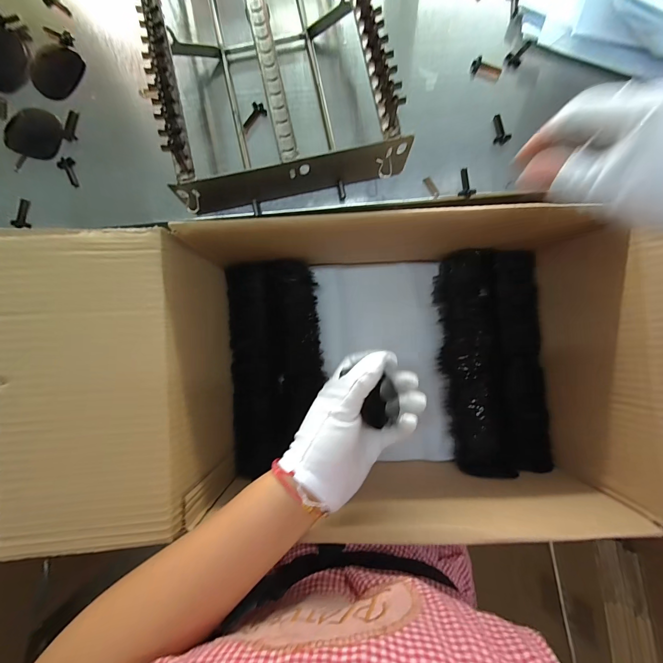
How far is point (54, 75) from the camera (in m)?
0.332
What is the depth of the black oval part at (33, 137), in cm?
32.7
